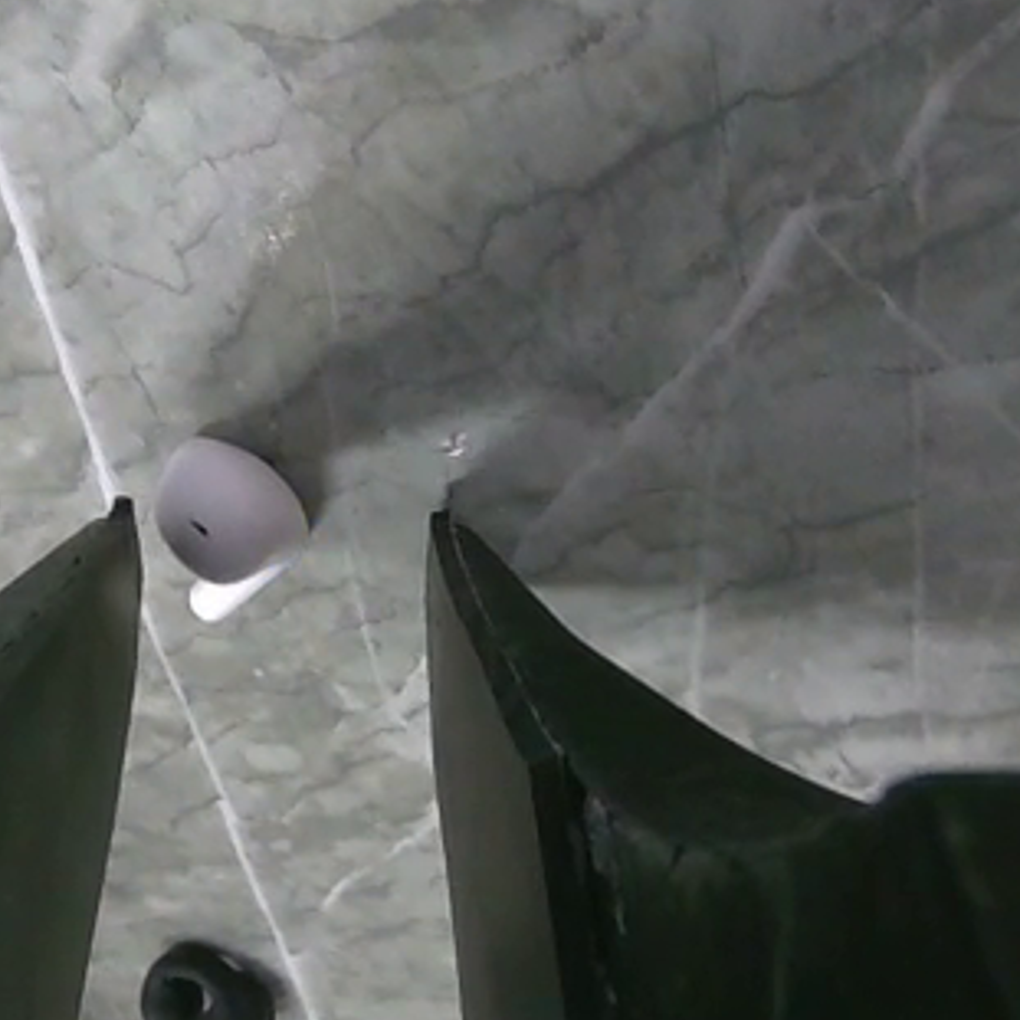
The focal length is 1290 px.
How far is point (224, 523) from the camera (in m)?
0.15
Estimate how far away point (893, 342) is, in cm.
11.3
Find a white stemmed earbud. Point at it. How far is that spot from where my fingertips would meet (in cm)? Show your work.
Where the fingertips would meet: at (279, 546), depth ≈ 14.9 cm
White stemmed earbud: at (231, 523), depth ≈ 15.1 cm
Forward = object depth - fingertip depth = 15.1 - 14.9 = 0.2 cm
Right of the fingertips ≈ -0.6 cm
Down from the fingertips ≈ -0.2 cm
Straight-line distance = sqrt(forward^2 + right^2 + down^2) = sqrt(0.2^2 + (-0.6)^2 + (-0.2)^2) = 0.7 cm
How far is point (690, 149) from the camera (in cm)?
11.0
